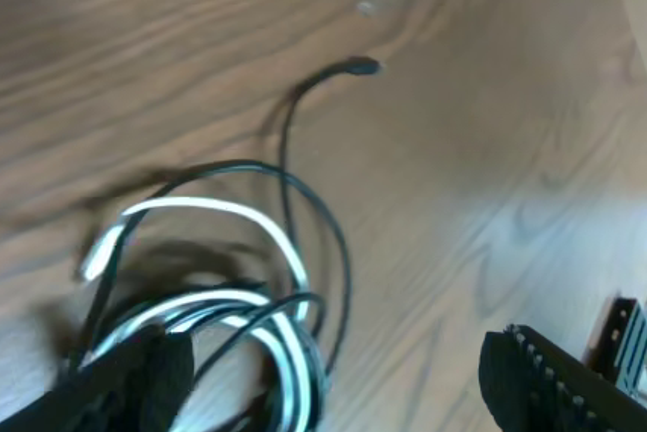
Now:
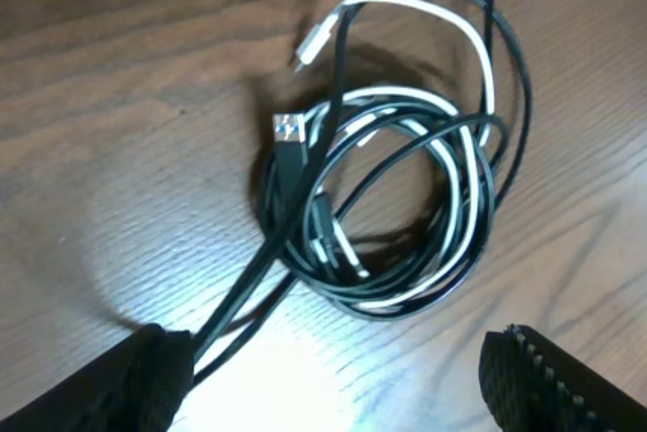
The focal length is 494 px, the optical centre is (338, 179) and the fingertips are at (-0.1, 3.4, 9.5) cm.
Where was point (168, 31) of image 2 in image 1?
out of view
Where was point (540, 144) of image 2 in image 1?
[363, 287]
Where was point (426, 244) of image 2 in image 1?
[264, 428]
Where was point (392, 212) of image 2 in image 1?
[225, 401]
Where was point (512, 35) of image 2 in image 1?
[315, 194]
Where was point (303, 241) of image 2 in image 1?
out of view
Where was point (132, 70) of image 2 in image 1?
out of view
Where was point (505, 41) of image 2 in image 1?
[308, 204]
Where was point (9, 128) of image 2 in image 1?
out of view
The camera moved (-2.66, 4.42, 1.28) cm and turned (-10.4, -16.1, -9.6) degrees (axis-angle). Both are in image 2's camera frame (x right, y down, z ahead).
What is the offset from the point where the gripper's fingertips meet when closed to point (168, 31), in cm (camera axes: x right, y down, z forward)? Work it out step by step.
In image 1: out of view, so can't triangulate
Depth ≈ 21.0 cm
Right of the camera = (x − centre x) × depth / focal length = (168 − 338) × 21.0 / 494 = -7.2 cm
Down from the camera = (y − centre y) × depth / focal length = (31 − 179) × 21.0 / 494 = -6.3 cm
Offset = (right, down, depth) − fingertips = (-7.2, -6.3, 21.0) − (-0.1, 3.4, 9.5) = (-7.1, -9.7, 11.5) cm
Would the fingertips close on that exact spot? no
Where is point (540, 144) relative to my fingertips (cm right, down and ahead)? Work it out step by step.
In image 1: (363, 287)
Lens distortion: small
With the camera's turn undone = (363, 287) rotated by (10.4, 16.1, 9.6) degrees = (494, 213)
Parallax in y = 213 − 144 = 69 px
Pixels from centre = 213 − 179 = 34 px
Depth = (focal length × move down − pixels from centre × move ahead) / parallax = (494 × 4.42 − 34 × 1.28) / 69 = (2183.48 − 43.52) / 69 = 2139.96 / 69 = 31.0 cm
Right of the camera = (x − centre x) × depth / focal length = (540 − 338) × 31.0 / 494 = 12.7 cm
Down from the camera = (y − centre y) × depth / focal length = (144 − 179) × 31.0 / 494 = -2.2 cm
Offset = (right, down, depth) − fingertips = (12.7, -2.2, 31.0) − (-0.1, 3.4, 9.5) = (12.8, -5.6, 21.5) cm
Would the fingertips close on that exact spot? no
